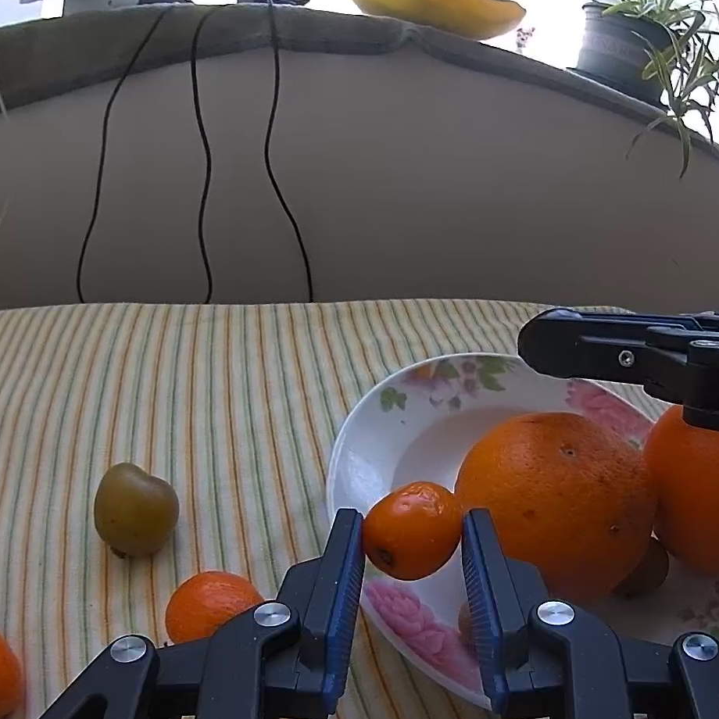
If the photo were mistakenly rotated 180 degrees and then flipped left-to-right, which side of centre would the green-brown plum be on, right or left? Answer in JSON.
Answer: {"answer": "left"}
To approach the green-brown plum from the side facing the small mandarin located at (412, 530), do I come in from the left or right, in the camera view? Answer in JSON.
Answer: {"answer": "right"}
